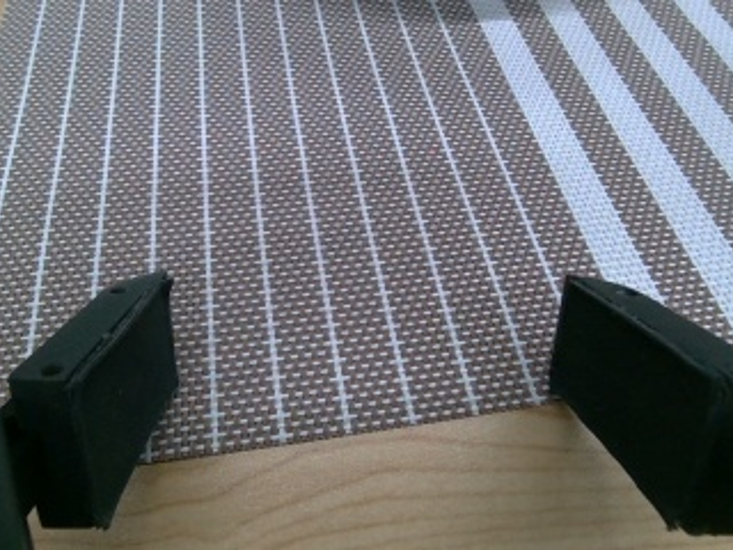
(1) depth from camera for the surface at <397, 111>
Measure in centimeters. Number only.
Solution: 14.2
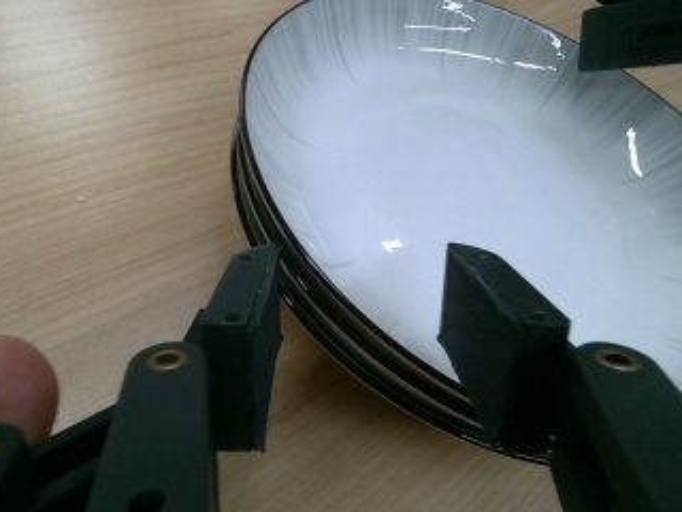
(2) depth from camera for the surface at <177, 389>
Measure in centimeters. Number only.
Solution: 6.0
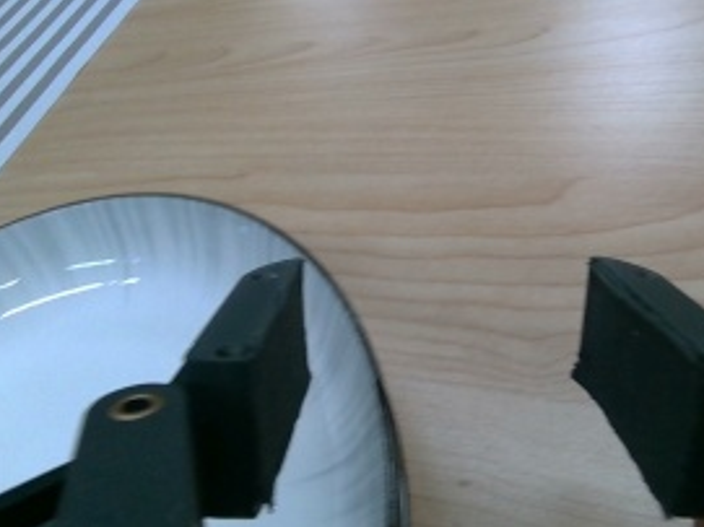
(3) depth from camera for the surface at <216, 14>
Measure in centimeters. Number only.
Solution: 34.1
